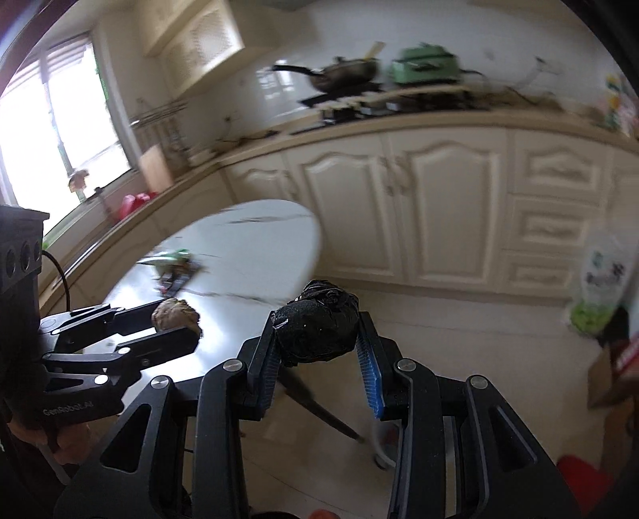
[INFO] can see the wadded black bag: true
